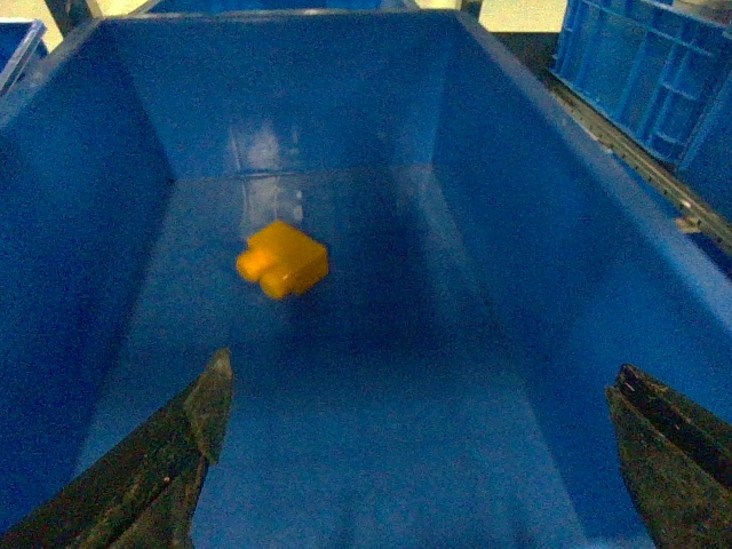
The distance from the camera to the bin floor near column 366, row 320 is 38 cm.
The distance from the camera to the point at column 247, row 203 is 50 cm.
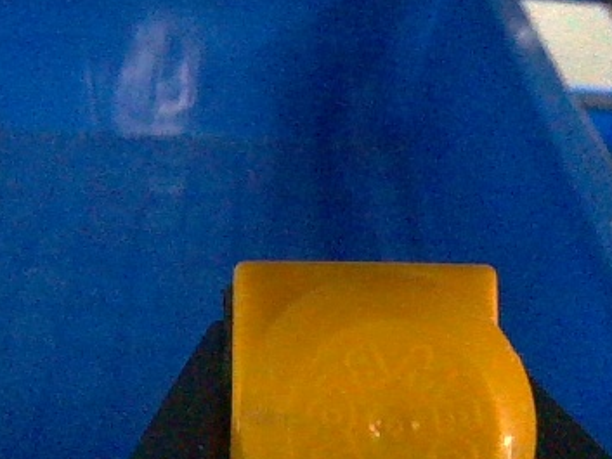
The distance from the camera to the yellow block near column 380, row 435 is 7 cm.
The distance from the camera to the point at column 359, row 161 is 51 cm.
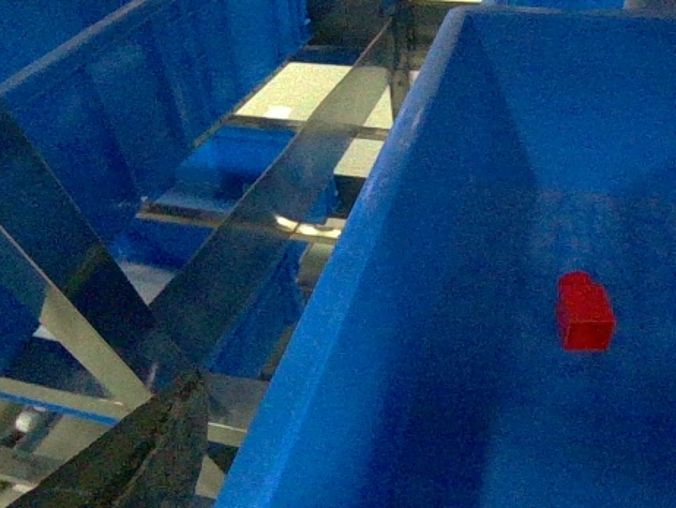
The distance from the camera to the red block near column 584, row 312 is 40 cm.
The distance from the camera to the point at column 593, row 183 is 54 cm.
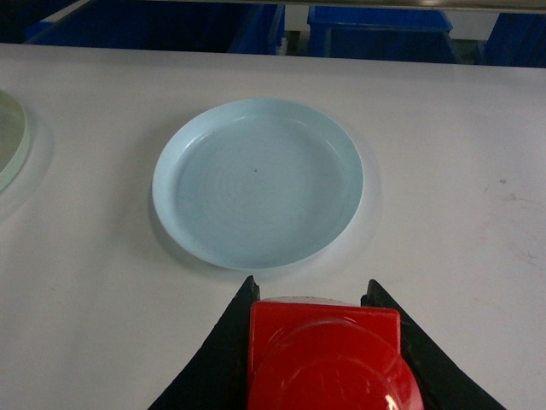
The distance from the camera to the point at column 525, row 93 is 38 cm.
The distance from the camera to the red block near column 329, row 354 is 6 cm.
